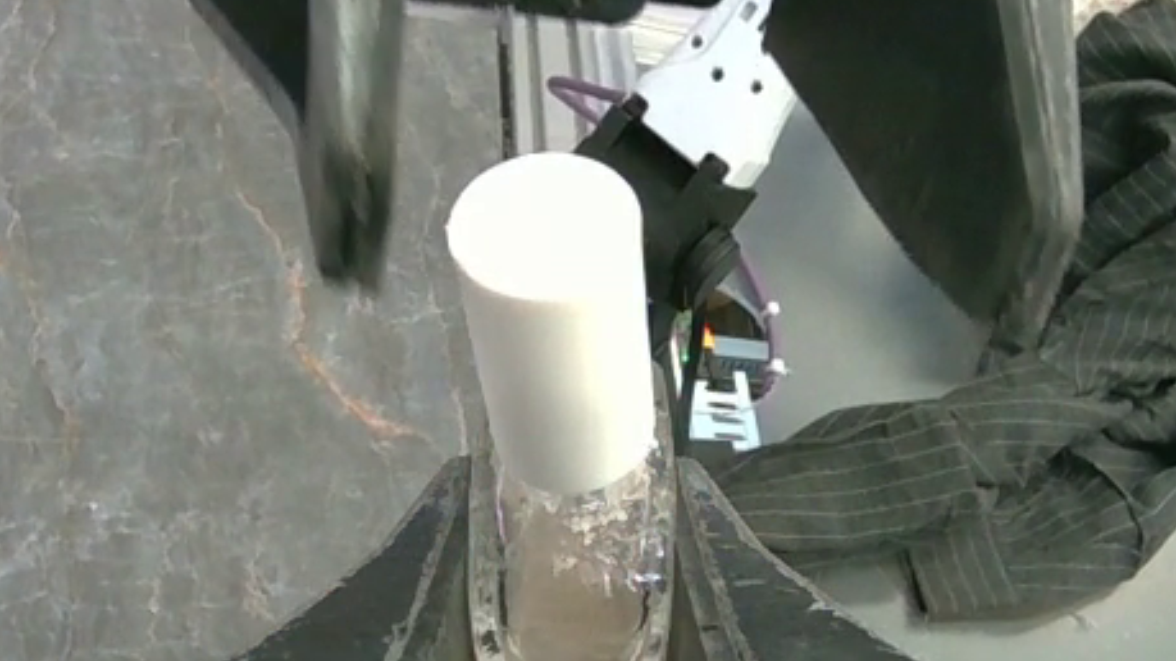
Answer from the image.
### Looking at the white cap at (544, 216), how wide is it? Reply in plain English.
About 14mm.

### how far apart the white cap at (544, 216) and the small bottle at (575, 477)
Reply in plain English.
Roughly 28mm in a straight line.

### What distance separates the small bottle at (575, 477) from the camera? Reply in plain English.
It's roughly 103mm from the lens.

